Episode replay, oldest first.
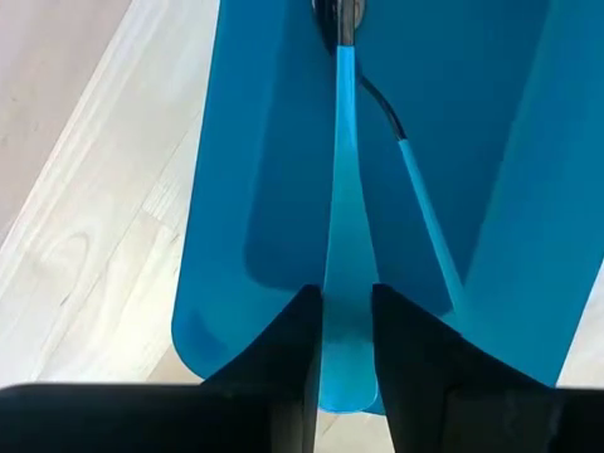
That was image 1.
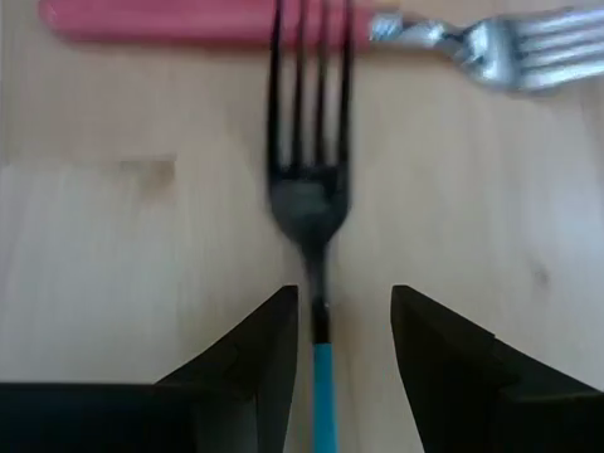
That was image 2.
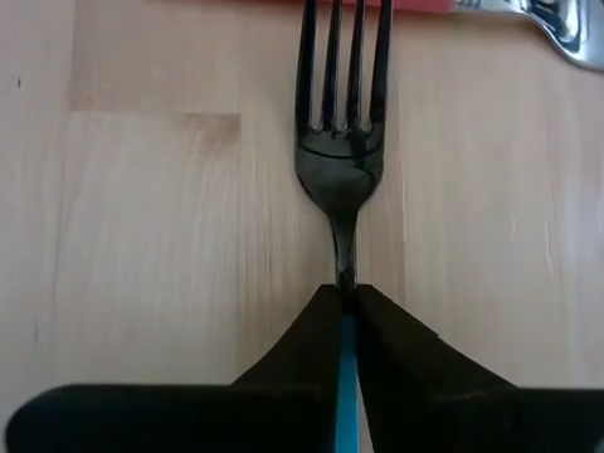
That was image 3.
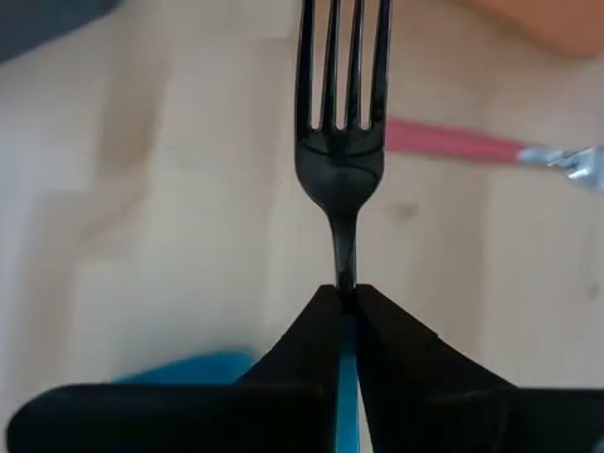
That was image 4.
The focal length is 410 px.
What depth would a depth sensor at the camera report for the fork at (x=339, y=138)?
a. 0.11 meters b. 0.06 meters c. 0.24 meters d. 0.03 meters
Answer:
a. 0.11 meters
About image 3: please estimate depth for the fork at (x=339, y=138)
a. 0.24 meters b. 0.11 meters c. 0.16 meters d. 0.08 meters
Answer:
b. 0.11 meters
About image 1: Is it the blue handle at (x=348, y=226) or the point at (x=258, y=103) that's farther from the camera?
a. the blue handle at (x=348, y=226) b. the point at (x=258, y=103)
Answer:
b. the point at (x=258, y=103)
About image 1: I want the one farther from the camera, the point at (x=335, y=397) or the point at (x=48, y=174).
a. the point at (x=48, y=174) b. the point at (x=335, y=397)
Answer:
a. the point at (x=48, y=174)
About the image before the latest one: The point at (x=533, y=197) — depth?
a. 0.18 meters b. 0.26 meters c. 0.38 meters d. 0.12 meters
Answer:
d. 0.12 meters
